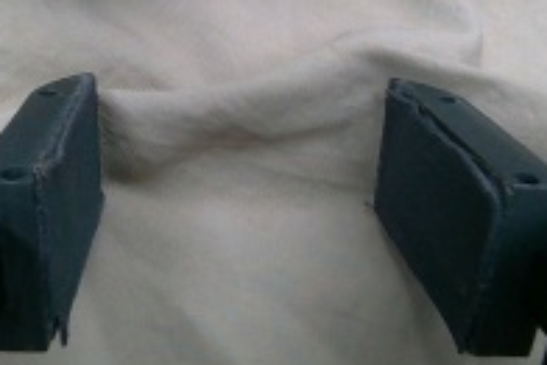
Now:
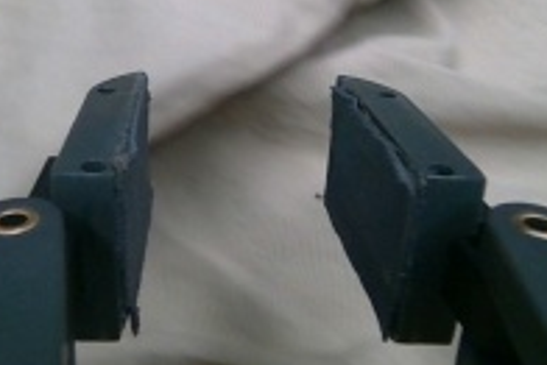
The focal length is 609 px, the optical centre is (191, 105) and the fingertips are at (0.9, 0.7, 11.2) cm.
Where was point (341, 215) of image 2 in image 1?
[401, 225]
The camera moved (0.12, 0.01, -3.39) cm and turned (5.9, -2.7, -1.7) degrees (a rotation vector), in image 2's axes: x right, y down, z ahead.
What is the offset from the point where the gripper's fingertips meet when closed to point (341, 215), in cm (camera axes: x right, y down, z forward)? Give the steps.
Same point in image 1: (401, 225)
Lens distortion: small
Corrected for the turn = (401, 225) rotated by (-5.9, 2.7, 1.7) degrees = (435, 302)
Shift in x = 435 - 341 = 94 px
Pixels from centre = 435 - 191 = 244 px
Depth = (focal length * move right - pixels from centre * move ahead) / shift = (609 * 0.12 - 244 * (-3.39)) / 94 = (73.08 - (-827.16)) / 94 = 900.24 / 94 = 9.6 cm
Right of the camera = (x - centre x) * depth / focal length = (341 - 191) * 9.6 / 609 = 2.4 cm
Down from the camera = (y - centre y) * depth / focal length = (215 - 105) * 9.6 / 609 = 1.7 cm
Offset = (right, down, depth) - fingertips = (2.4, 1.7, 9.6) - (0.9, 0.7, 11.2) = (1.5, 1.0, -1.6) cm
Between the fingers? yes
